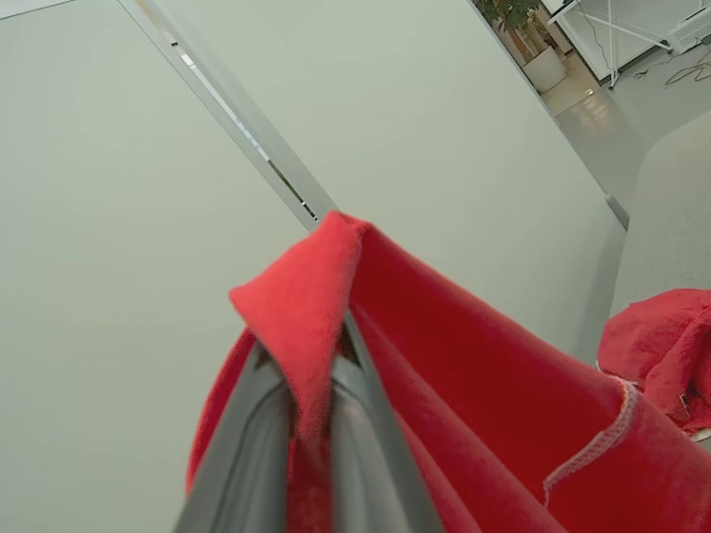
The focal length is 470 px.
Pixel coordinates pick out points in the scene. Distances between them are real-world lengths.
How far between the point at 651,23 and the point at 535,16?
3.863ft

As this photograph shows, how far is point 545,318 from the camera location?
108.0cm

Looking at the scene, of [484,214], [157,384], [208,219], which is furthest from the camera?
[484,214]

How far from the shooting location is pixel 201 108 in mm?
729

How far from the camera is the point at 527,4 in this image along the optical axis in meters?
4.340

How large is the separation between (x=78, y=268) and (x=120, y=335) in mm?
98

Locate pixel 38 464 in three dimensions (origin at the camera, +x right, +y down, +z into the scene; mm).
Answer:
(-312, 198, 415)

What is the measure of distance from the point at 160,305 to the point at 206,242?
0.119 meters

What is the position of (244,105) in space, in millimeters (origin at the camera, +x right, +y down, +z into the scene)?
(-195, -285, 800)

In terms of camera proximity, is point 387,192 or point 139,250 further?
point 387,192

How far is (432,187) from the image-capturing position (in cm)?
100.2

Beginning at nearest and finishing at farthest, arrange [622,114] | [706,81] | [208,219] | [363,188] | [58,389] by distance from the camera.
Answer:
[58,389] → [208,219] → [363,188] → [706,81] → [622,114]

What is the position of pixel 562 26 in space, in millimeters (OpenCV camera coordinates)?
(1563, -1826, 3704)

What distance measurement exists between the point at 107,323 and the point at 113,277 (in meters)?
0.062

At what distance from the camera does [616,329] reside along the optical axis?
0.616 metres

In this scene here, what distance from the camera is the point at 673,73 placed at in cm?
310.4

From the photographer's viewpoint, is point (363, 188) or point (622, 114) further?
point (622, 114)

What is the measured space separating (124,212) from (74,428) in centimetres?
28.2

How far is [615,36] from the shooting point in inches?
140.93

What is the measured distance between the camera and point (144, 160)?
2.083 ft

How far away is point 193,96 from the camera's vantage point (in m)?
0.730

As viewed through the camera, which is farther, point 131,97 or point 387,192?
point 387,192

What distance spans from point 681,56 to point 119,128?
3.796m
